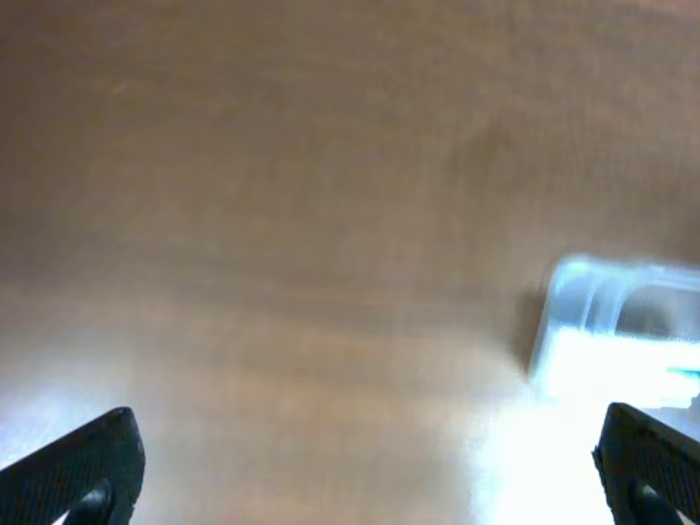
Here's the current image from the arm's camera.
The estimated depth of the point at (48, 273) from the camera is 13.9 inches.
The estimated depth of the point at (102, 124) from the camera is 13.2 inches.
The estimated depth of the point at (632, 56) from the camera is 13.4 inches.
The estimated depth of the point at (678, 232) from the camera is 14.4 inches.
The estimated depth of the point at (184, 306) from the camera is 14.2 inches.
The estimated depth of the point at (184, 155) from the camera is 13.4 inches.
